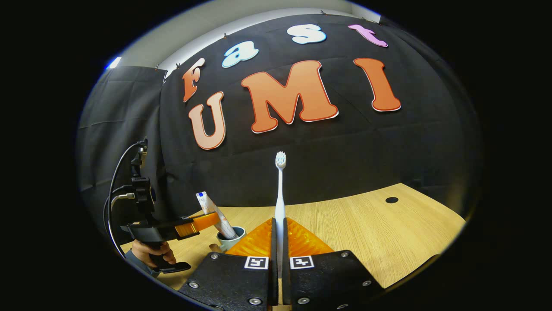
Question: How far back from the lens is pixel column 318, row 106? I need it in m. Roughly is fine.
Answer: 0.49 m.

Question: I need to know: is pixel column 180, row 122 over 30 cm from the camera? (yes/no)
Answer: yes

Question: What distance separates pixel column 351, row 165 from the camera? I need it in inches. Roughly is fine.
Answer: Pixel column 351, row 165 sits about 21 in away.

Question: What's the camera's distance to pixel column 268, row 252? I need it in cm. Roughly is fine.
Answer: The depth is 8 cm.

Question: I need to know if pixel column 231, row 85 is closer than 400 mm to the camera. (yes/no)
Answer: no

